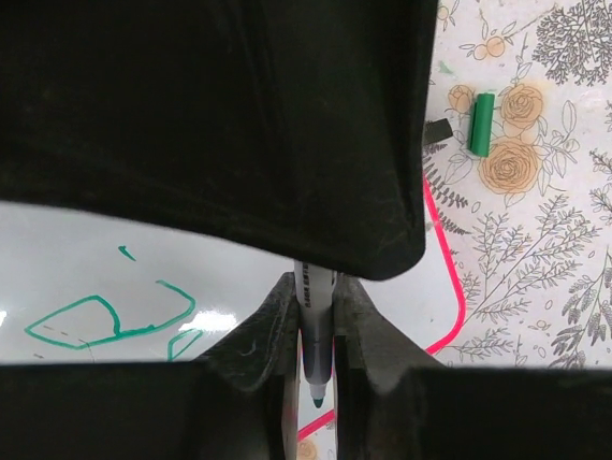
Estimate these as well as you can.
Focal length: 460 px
Input: Teleop check — nudging the hand 20 mm forward, would it still be short of the whiteboard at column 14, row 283? Return a boolean.
Output: True
Input: For alignment with the whiteboard, what lateral step should the arm take? I need it in millimeters.
Output: 145 mm to the left.
Input: I need to know whether the marker at column 314, row 279 is less than 100 mm from the hand's fingertips. Return a boolean.
Output: True
